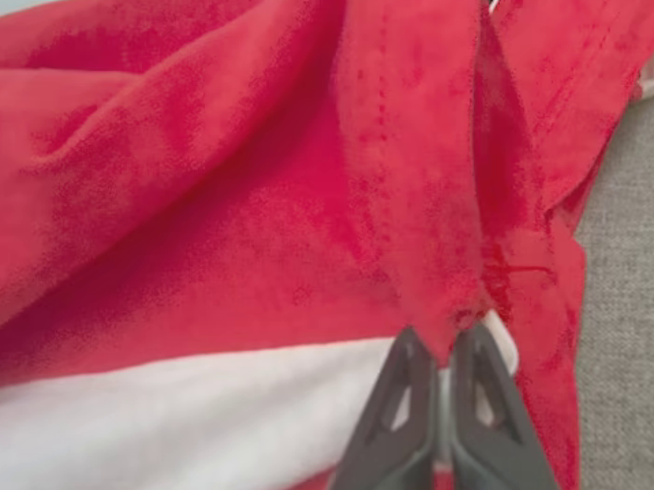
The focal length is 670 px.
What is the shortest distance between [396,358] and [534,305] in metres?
0.032

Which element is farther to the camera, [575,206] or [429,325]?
[575,206]

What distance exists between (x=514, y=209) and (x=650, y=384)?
0.042 m

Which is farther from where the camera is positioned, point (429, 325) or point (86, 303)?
point (86, 303)

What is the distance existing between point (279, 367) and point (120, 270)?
0.033 metres

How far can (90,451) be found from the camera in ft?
0.353

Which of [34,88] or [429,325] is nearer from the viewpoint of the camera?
[429,325]

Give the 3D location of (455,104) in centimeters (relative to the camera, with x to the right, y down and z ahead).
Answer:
(1.7, -1.9, 9.2)

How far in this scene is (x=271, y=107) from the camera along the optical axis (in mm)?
111

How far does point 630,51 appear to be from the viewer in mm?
153

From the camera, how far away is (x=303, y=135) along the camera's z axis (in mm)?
112

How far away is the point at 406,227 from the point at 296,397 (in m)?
0.031

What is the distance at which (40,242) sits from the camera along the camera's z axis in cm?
11.1

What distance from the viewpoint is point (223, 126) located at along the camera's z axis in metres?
0.110

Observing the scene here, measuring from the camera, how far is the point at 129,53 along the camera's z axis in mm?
153

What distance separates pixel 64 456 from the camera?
108 millimetres

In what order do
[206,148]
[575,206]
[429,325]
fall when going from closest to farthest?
[429,325] < [206,148] < [575,206]

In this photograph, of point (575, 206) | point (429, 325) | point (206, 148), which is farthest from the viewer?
point (575, 206)

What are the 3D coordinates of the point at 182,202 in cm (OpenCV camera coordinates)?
(-2.3, -0.7, 11.8)

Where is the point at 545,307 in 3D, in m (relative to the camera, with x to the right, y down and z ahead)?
(0.037, 0.010, 0.110)

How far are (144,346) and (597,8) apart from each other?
12.8 centimetres

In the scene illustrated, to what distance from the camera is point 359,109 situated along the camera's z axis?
97 millimetres

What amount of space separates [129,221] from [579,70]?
0.342 ft
